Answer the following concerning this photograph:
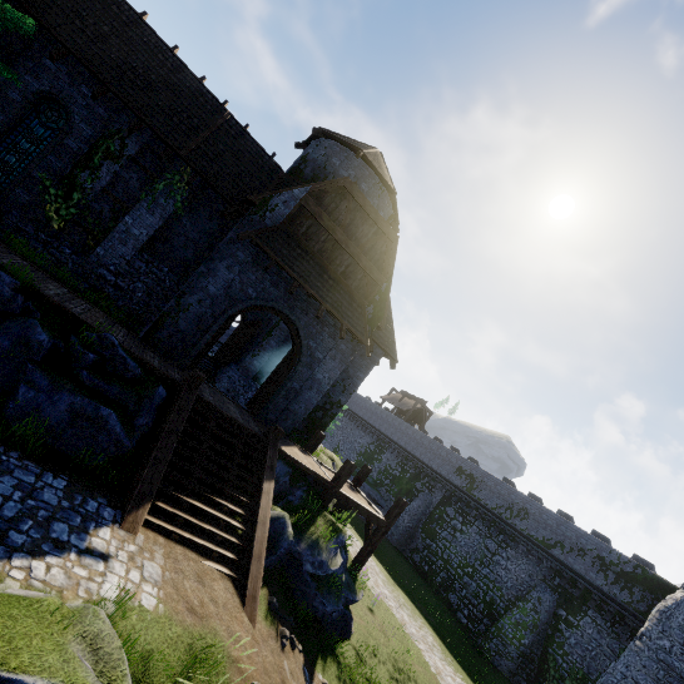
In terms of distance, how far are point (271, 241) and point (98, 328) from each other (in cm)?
595

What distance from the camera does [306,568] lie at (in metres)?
10.6

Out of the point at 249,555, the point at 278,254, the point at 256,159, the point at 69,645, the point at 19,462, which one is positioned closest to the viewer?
the point at 69,645

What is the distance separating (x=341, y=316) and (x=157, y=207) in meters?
7.85

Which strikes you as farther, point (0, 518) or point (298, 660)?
point (298, 660)

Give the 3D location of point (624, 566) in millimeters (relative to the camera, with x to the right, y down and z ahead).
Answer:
(17109, 13621, 23010)

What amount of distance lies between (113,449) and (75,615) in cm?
444

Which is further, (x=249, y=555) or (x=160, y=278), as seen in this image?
(x=160, y=278)

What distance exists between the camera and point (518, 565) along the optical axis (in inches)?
1093

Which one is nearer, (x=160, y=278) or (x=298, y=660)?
(x=298, y=660)

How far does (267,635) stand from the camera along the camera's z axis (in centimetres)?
834

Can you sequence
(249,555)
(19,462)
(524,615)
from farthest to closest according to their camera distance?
(524,615) > (249,555) > (19,462)

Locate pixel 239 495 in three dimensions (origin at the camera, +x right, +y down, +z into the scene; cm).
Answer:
(-263, 398, 1025)

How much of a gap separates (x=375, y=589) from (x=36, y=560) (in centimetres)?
1904

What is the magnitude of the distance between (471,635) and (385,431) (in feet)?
76.3

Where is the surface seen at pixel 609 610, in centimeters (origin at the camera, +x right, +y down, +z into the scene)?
(1579, 1586, 2232)

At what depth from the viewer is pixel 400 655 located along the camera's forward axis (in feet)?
50.2

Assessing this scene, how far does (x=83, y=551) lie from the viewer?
622 centimetres

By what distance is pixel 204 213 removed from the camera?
52.8 ft

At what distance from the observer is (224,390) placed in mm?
22074

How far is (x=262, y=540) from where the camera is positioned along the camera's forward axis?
31.5 ft

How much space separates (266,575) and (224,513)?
2.02m

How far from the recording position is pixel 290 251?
14204 mm
